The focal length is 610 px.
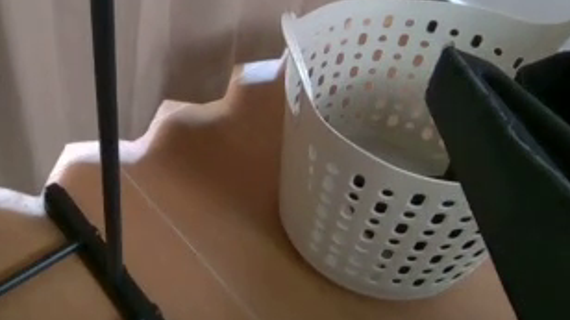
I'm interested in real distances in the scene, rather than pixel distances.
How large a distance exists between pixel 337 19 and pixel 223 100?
0.363m

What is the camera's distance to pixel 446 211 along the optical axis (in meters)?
0.775

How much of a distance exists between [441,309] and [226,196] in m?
0.380

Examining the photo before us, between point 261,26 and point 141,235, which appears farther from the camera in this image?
point 261,26

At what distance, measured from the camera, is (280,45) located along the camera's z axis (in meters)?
1.309

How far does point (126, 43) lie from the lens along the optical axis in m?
0.905

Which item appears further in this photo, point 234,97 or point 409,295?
point 234,97

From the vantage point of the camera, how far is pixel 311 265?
100.0 cm

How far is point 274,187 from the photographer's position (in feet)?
3.657

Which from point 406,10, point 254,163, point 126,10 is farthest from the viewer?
point 254,163

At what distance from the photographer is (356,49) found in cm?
102.6

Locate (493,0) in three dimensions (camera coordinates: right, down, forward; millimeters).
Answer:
(437, -343, 1370)

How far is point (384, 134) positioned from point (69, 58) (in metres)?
0.587

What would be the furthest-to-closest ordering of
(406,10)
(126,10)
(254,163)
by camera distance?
(254,163) > (406,10) > (126,10)

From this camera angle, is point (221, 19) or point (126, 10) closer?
point (126, 10)

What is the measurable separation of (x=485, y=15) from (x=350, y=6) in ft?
0.668

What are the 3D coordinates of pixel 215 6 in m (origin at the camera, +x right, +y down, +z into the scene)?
(-0.117, -0.260, 1.007)

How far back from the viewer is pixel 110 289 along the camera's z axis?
0.913 meters

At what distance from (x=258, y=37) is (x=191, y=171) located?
313 millimetres

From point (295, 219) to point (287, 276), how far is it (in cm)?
10.4

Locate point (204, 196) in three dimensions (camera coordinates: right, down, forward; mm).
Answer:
(-143, 65, 1075)

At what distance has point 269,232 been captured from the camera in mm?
1051

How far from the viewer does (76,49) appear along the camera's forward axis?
35.18 inches
